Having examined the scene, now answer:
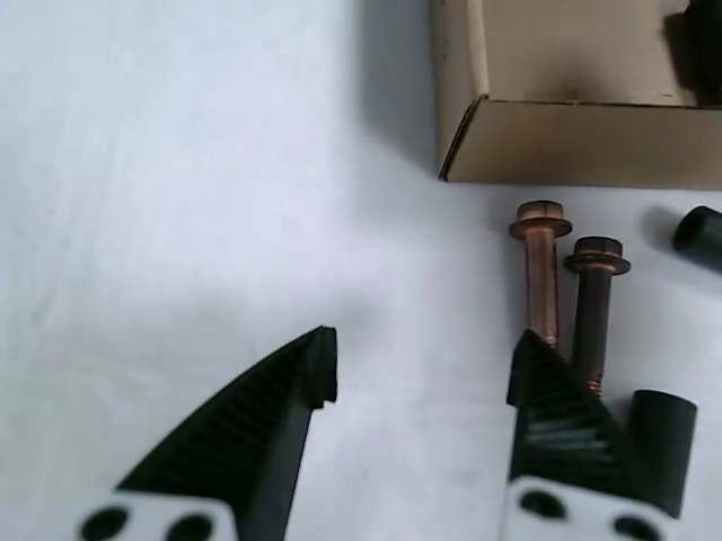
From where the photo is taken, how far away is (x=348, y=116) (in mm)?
207

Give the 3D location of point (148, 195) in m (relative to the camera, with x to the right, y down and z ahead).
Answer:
(-0.080, -0.028, 0.192)

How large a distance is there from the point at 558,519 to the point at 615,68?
0.658 ft

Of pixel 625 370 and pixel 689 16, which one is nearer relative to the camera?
pixel 625 370

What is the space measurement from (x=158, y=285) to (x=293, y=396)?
0.097 meters

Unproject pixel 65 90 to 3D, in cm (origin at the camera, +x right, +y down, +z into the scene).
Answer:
(-11.9, -7.2, 20.6)

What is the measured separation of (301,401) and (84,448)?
3.78 inches

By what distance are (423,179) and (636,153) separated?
7.4 cm

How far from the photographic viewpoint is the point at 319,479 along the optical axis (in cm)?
16.2

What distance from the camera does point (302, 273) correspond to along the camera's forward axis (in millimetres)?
185

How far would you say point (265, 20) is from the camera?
22.1 centimetres

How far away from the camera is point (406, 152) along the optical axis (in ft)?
0.666

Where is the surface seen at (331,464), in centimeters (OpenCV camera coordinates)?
(-1.0, 6.3, 16.4)

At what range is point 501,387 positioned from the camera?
0.571 ft

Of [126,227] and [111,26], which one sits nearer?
[126,227]

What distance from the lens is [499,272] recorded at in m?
0.188

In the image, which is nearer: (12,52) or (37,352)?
(37,352)

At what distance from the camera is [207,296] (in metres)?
0.180

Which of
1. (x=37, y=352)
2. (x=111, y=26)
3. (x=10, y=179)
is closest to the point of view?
(x=37, y=352)

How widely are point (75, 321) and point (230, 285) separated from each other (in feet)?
0.175

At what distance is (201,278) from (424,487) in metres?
0.104

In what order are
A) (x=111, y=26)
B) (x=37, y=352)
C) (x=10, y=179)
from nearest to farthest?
(x=37, y=352) → (x=10, y=179) → (x=111, y=26)

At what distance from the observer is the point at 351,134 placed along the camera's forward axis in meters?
0.205
